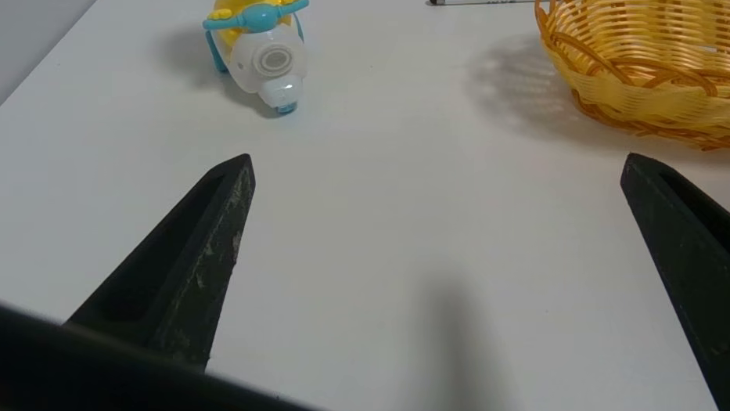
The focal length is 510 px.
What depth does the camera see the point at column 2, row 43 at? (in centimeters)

It's about 40.4 cm away.

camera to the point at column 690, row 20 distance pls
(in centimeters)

Looks like 34.3 cm.

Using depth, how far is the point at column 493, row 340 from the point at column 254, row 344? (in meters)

Best guess: 0.111 m.

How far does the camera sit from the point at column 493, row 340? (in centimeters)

Around 23.3 cm.

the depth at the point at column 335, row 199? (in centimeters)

Maybe 30.0 cm.

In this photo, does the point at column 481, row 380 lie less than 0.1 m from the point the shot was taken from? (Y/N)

N

